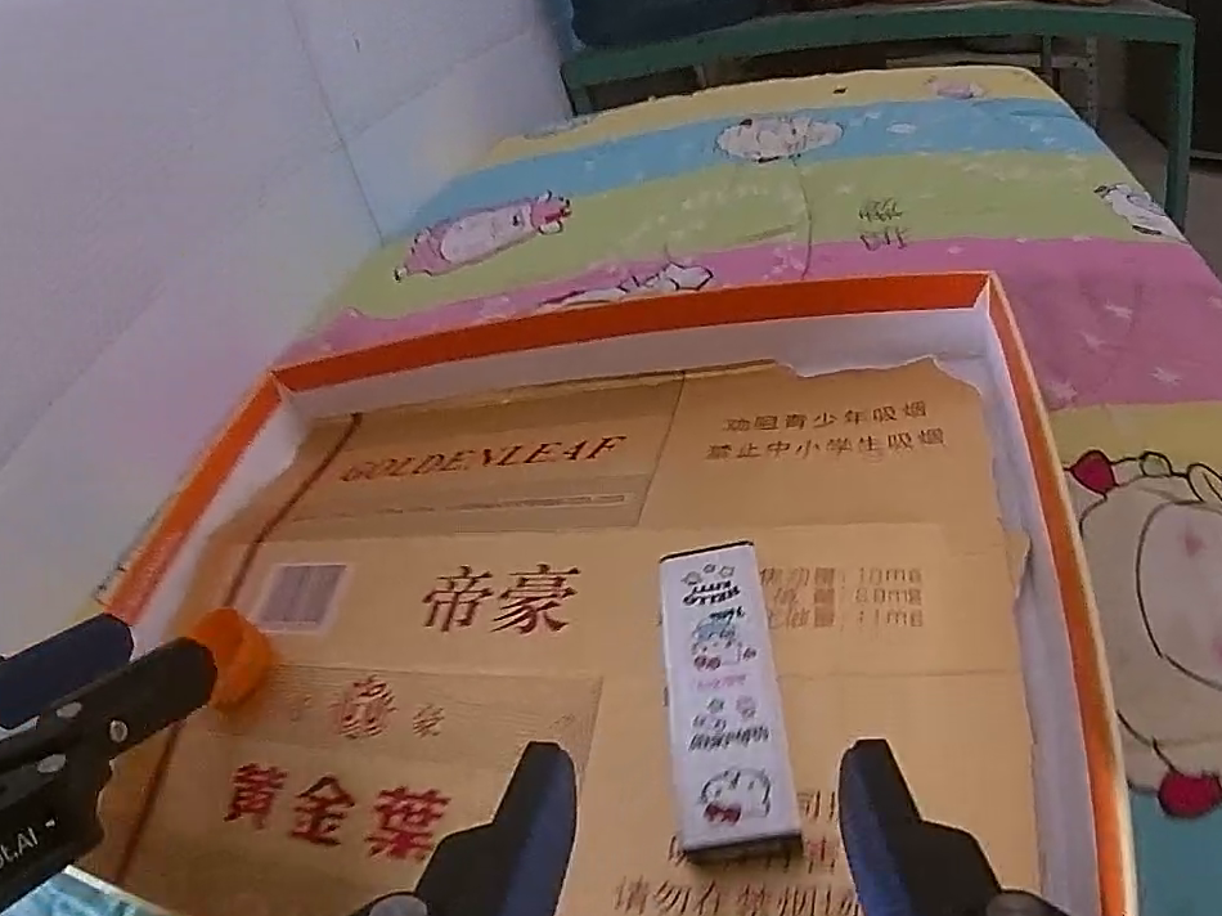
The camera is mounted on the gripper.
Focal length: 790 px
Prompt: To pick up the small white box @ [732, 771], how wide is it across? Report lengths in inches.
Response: 1.0 inches.

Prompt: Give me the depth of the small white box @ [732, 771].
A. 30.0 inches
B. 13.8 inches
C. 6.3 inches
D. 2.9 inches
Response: C. 6.3 inches

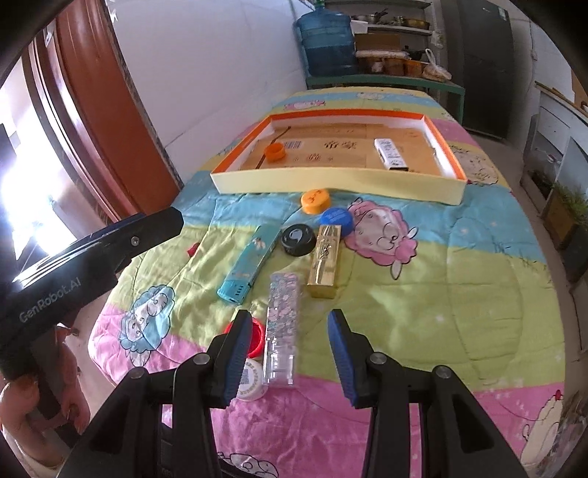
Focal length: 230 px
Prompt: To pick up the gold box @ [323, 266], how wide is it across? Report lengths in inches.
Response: 0.7 inches.

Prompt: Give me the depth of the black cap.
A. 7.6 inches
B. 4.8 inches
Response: A. 7.6 inches

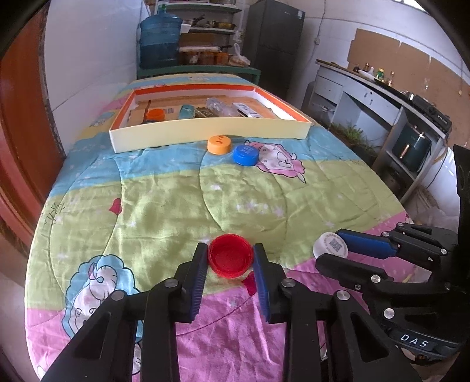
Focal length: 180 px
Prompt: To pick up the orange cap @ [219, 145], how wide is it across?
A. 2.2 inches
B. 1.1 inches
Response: B. 1.1 inches

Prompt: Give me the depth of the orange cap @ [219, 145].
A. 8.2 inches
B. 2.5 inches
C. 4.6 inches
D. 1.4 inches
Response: A. 8.2 inches

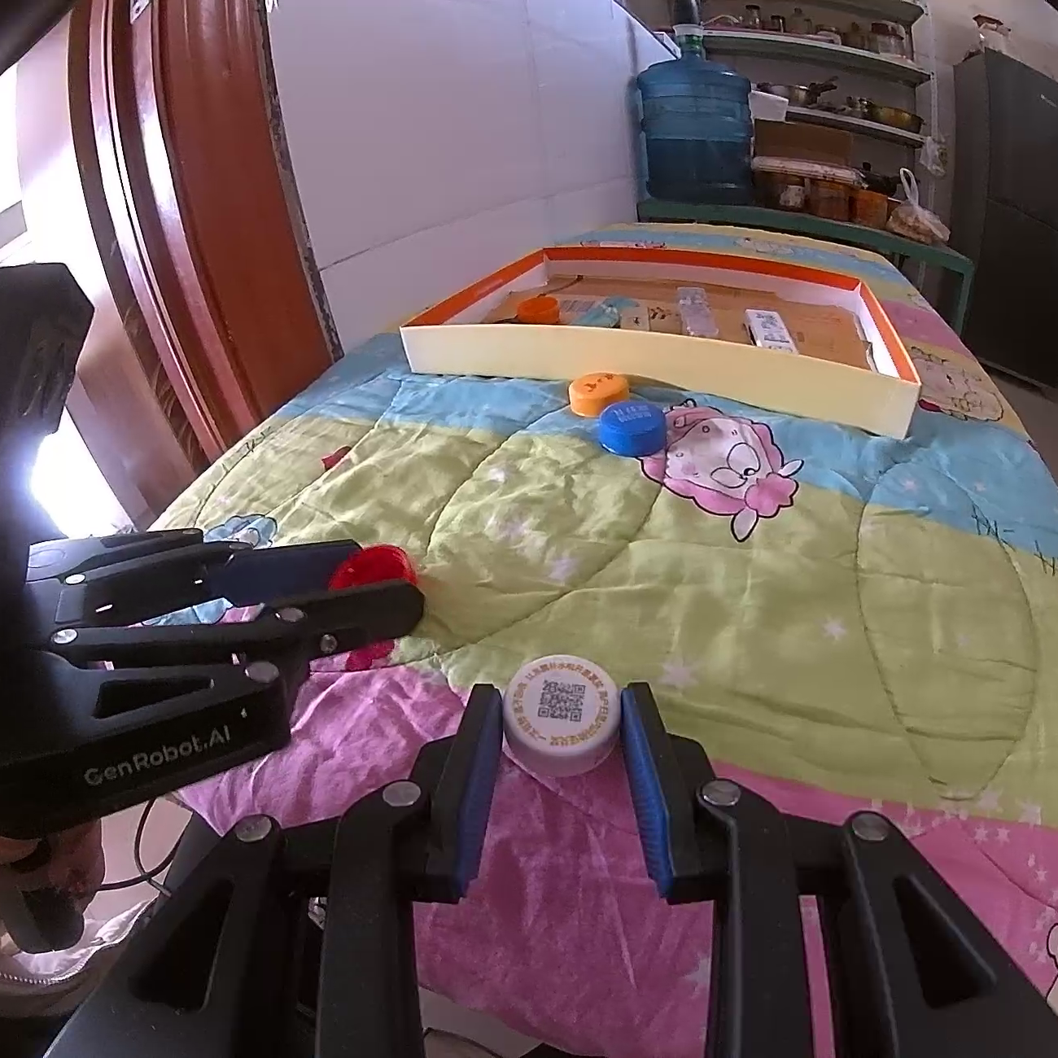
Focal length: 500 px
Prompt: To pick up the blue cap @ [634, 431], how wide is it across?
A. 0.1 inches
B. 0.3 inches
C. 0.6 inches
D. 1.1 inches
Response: D. 1.1 inches

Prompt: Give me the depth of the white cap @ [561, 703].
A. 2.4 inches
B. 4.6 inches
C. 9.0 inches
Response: B. 4.6 inches

